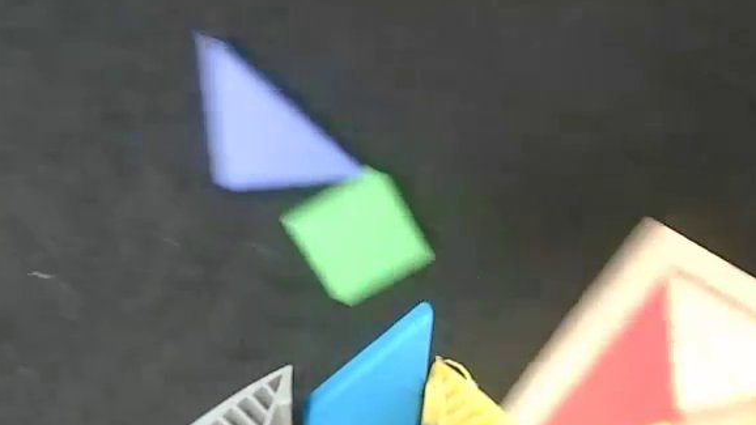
how wide the green square at column 356, row 234 is? Round it.
Answer: 0.04 m
Where along the depth axis is the tray at column 612, row 285, counting from the camera? Round it.
Answer: 0.22 m
So how far away from us is the green square at column 356, row 234 in this picture? Round it.
Answer: 0.21 m
Give the 3D distance separating the tray at column 612, row 285 and the green square at column 356, row 234. Round it.
Answer: 0.10 m
